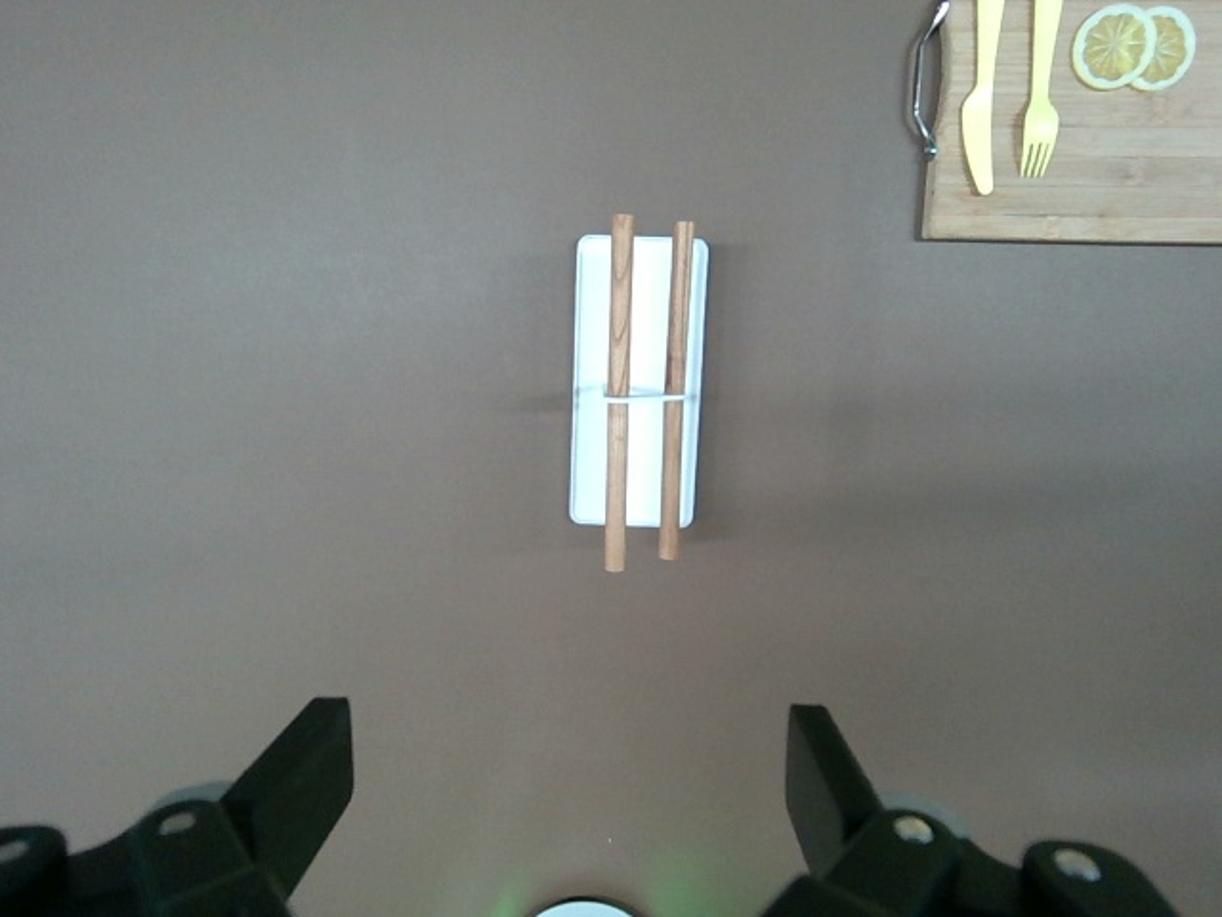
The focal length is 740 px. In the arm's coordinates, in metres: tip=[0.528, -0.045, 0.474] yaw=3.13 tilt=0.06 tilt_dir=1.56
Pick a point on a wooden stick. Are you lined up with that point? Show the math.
Wooden stick: pixel (684, 237)
Spot straight below the gripper: (605, 457)
Gap right in the picture ≈ 0.058 m
Gap up in the picture ≈ 0.165 m
Picture right, in the arm's axes = (cos(yaw), sin(yaw)) = (cos(3.13), sin(3.13)) = (-1.000, 0.012)
Picture up, in the arm's axes = (-sin(yaw), cos(yaw)) = (-0.012, -1.000)
Move = gap right × picture right + gap up × picture up = 0.058 × (-1.000, 0.012) + 0.165 × (-0.012, -1.000) = (-0.060, -0.164) m
New position = tip + move = (0.528, -0.045) + (-0.060, -0.164) = (0.468, -0.209) m
Distance to move = √((-0.060)² + (-0.164)²) = 0.175 m
Lined up (within 0.02 m)? 0.175 ≥ 0.02, so no
